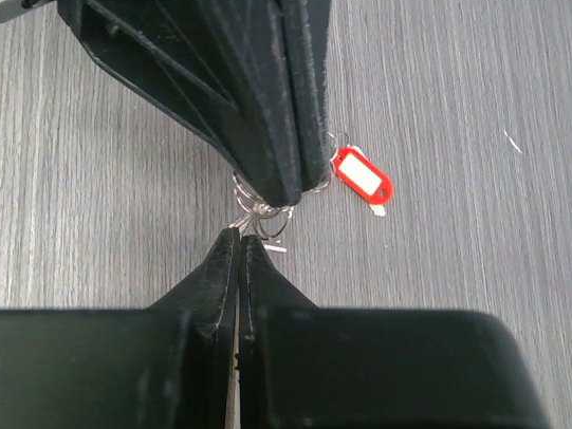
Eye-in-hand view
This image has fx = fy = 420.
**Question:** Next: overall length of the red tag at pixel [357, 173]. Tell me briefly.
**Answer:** Around 4.7 centimeters long.

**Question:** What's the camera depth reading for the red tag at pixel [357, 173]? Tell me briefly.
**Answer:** It's 28.0 centimeters away.

